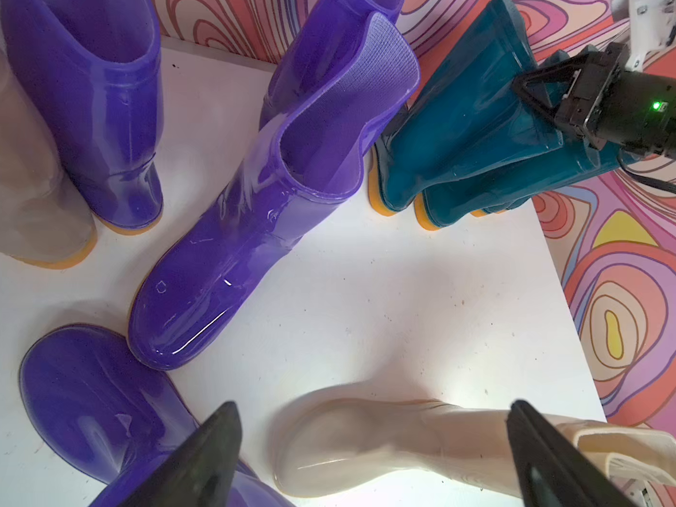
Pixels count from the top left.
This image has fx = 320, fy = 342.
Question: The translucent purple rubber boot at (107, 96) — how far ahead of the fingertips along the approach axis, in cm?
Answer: 10.4

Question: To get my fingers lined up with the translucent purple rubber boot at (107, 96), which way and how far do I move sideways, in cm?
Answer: 12.7 left

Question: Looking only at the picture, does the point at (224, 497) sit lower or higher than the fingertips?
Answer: lower

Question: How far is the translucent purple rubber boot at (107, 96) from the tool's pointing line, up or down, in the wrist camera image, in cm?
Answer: 7.5 up

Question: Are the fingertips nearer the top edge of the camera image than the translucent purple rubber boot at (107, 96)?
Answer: no

